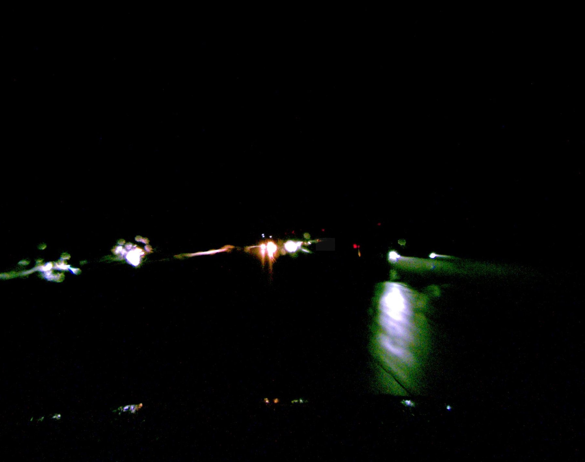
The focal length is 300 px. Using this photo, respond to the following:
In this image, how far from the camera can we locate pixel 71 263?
25.1 meters

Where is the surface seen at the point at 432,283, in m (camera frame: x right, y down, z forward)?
(5.41, 2.08, 12.35)

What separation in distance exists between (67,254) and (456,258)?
1470 inches

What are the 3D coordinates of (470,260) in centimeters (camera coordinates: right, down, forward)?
(856, 150, 1577)

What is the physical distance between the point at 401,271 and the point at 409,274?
1.26ft

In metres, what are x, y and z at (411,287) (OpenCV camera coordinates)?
(4.24, 2.09, 11.32)

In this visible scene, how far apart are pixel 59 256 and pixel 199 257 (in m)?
16.1

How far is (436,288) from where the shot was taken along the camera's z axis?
36.7ft

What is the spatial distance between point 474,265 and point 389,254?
3.82 metres

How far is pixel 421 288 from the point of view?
11.1m

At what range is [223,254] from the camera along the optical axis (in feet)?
134

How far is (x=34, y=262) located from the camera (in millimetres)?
23895

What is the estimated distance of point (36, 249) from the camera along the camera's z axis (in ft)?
81.3

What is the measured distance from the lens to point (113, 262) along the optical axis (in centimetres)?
2812

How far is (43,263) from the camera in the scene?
25631 mm

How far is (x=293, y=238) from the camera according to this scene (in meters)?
4.23

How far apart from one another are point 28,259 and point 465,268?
32.6 metres
